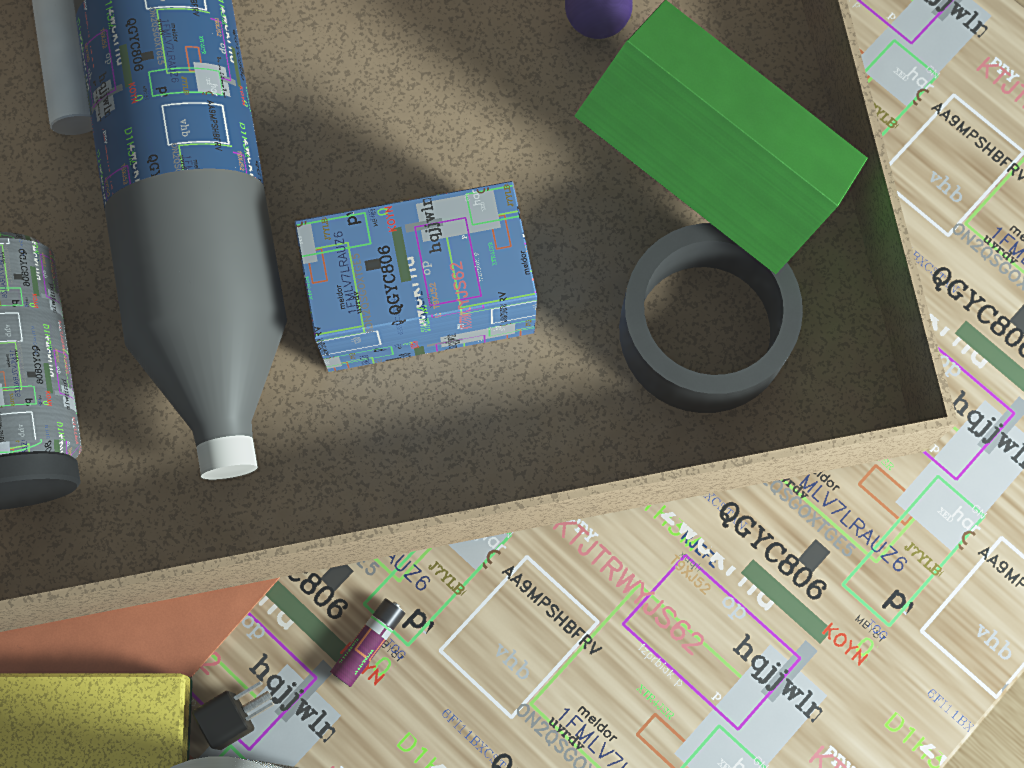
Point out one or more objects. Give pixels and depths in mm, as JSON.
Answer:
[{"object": "box", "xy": [417, 276], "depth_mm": 912}, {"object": "charger", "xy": [229, 717], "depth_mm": 906}]

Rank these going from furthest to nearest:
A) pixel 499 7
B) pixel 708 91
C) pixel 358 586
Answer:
1. pixel 499 7
2. pixel 358 586
3. pixel 708 91

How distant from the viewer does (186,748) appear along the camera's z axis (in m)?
0.92

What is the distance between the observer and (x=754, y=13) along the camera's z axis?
1030mm

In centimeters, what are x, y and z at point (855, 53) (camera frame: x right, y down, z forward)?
(18.9, -18.2, 94.6)

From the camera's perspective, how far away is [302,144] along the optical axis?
100.9cm

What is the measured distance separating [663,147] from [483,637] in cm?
28.4

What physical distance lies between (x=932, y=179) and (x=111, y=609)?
20.92 inches

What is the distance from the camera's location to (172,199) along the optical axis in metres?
0.91

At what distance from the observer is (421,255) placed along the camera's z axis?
915 mm

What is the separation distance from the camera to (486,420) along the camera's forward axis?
97.1 centimetres

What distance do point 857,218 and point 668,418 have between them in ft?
0.54

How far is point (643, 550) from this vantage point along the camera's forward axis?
0.96 meters

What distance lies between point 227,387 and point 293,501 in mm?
87

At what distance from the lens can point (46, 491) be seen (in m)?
0.93

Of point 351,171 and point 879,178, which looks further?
point 351,171

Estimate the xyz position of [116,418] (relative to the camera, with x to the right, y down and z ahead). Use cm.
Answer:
(-22.3, 1.9, 97.0)

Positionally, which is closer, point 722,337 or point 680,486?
point 680,486
